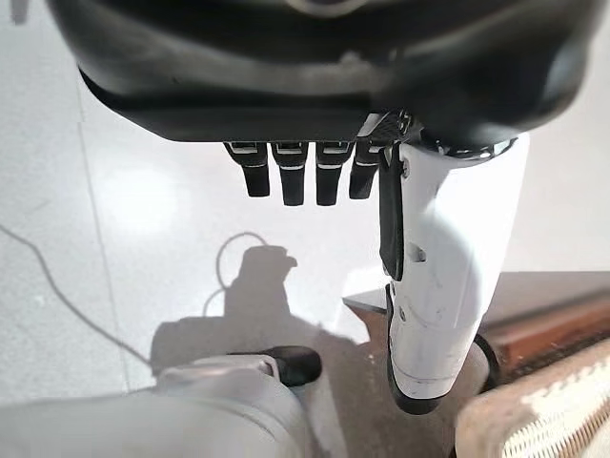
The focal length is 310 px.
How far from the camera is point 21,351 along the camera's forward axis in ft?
1.569

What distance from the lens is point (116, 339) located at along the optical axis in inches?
19.65

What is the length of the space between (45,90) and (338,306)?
690 millimetres

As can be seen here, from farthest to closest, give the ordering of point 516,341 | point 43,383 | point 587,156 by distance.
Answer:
point 587,156
point 43,383
point 516,341

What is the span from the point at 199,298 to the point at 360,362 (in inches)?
11.98

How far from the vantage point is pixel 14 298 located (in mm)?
496

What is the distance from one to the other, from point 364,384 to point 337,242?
25.4cm

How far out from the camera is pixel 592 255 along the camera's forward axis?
66.9cm

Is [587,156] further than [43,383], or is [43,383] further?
[587,156]

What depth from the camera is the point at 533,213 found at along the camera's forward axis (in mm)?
683

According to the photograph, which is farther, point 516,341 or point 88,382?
point 88,382

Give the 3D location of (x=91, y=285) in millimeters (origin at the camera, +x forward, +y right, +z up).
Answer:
(515, -369, -104)

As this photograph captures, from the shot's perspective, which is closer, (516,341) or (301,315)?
(516,341)

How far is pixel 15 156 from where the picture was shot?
0.550 m

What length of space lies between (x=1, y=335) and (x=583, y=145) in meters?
1.207

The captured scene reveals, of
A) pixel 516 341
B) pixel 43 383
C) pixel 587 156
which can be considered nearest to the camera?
pixel 516 341

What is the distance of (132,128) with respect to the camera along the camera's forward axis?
1.972ft

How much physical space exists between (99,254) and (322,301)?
39.5cm

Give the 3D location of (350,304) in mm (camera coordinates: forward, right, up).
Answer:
(575, 68, -151)

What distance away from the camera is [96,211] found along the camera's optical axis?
549 millimetres

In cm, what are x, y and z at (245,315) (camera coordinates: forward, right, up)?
(54.1, -11.9, -16.0)

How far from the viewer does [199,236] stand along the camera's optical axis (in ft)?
1.864

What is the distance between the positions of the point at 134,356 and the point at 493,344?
0.509 metres
